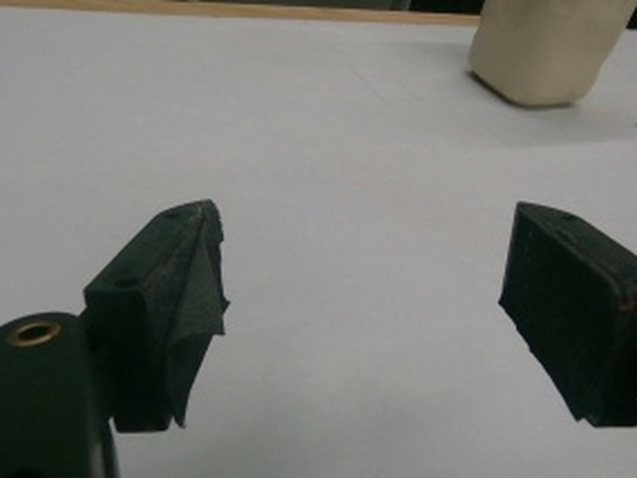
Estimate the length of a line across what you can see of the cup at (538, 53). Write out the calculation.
Real size ~ 9.8 cm
Edge pixels: (470, 53), (609, 53)
Size in pixels = 609 - 470 = 139 px
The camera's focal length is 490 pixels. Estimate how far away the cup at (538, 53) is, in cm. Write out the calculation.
Distance from the camera = focal length * real size / size in pixels = 490 * 9.8 / 139 = 34.5 cm
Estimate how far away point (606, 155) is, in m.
0.332
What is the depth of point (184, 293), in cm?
9.1
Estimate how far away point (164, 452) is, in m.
0.136
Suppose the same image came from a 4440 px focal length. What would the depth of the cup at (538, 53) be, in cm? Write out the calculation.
Distance from the camera = focal length * real size / size in pixels = 4440 * 9.8 / 139 = 313.0 cm
